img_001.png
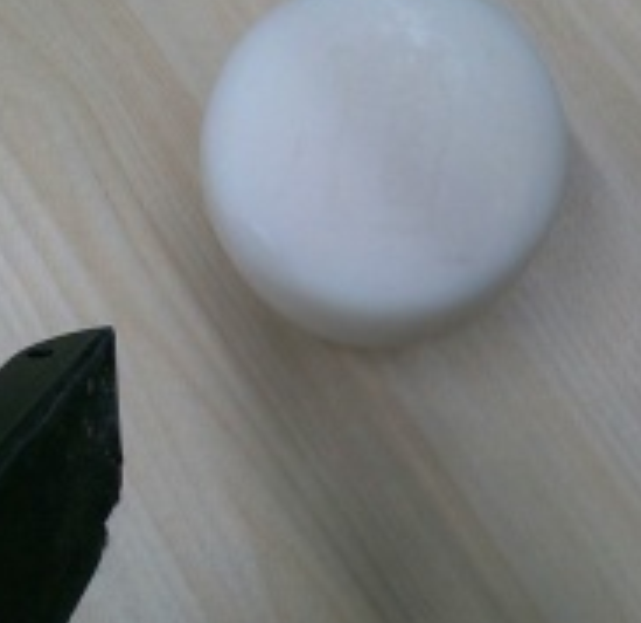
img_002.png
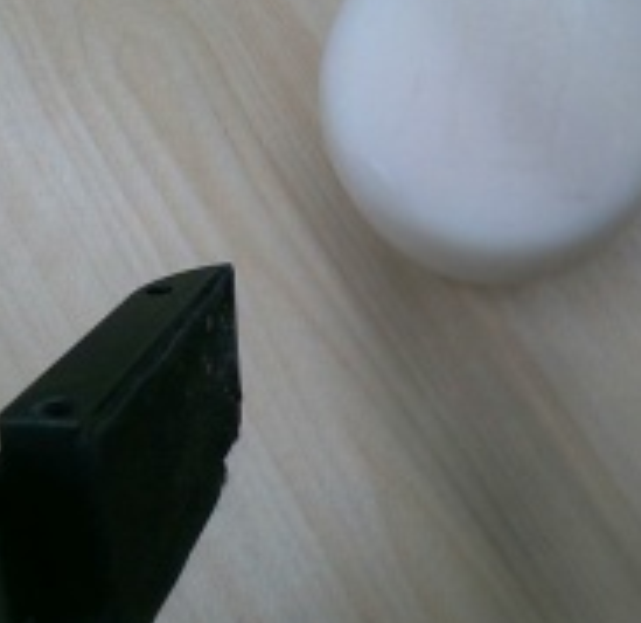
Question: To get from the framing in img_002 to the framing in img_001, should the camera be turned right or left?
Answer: Right

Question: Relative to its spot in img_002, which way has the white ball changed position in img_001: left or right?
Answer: Left

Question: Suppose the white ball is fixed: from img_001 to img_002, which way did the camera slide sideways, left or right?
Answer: Left

